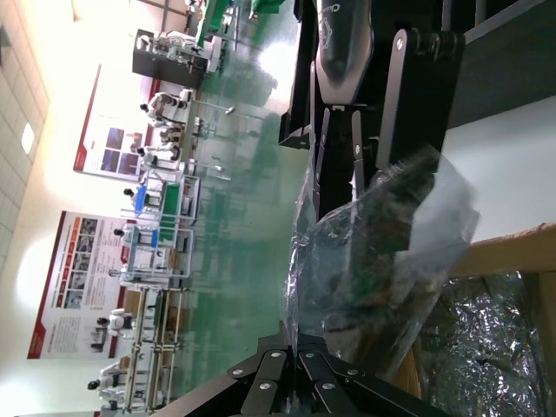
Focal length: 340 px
Operator: Of the two, pixel <207, 354> and pixel <469, 305>, which one is farther back? Tell me briefly.
Robot: Pixel <207, 354>, by depth.
Operator: Tell me the distance from the camera to pixel <237, 355>. Use centimeters. Tell me briefly.
Robot: 353 centimetres, roughly.
Operator: Tell me the depth offset from pixel <236, 274> to pixel <244, 137>. Use centimeters. Tell me briefly.
Robot: Close to 68 centimetres.
